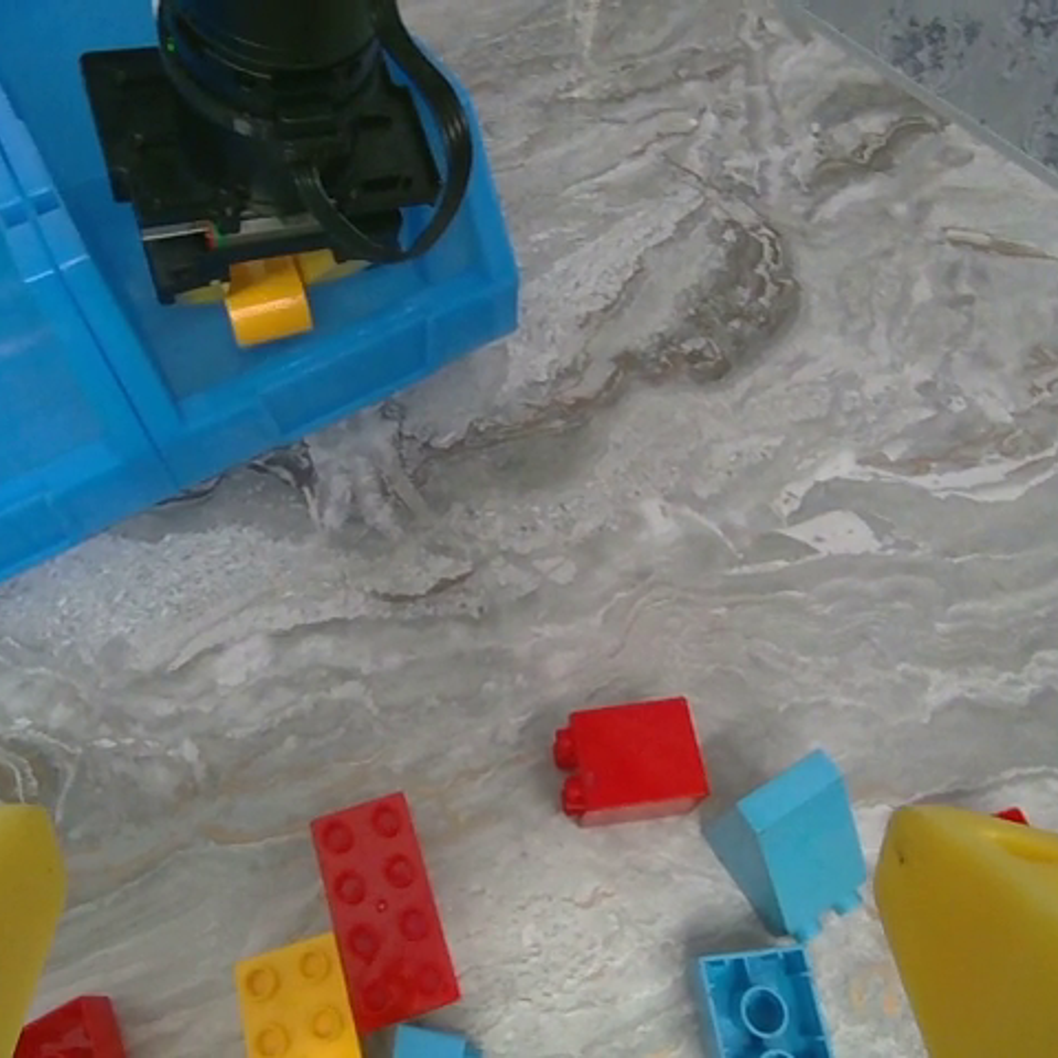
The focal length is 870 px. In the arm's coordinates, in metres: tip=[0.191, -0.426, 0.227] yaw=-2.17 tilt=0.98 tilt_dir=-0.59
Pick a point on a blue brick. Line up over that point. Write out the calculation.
Blue brick: at (759, 1003)
Where the gripper would land: (477, 978)
Gap right in the picture ≈ 0.081 m
Gap up in the picture ≈ -0.007 m
Picture right, in the arm's axes = (cos(yaw), sin(yaw)) = (cos(-2.17), sin(-2.17)) = (-0.564, -0.826)
Picture up, in the arm's axes = (-sin(yaw), cos(yaw)) = (0.826, -0.564)
Move = gap right * picture right + gap up * picture up = 0.081 * (-0.564, -0.826) + (-0.007) * (0.826, -0.564) = (-0.051, -0.063) m
New position = tip + move = (0.191, -0.426) + (-0.051, -0.063) = (0.140, -0.489) m
Length of the move = sqrt((-0.051)^2 + (-0.063)^2) = 0.081 m
Lined up to begin with (within 0.02 m)? 0.081 >= 0.02, so no
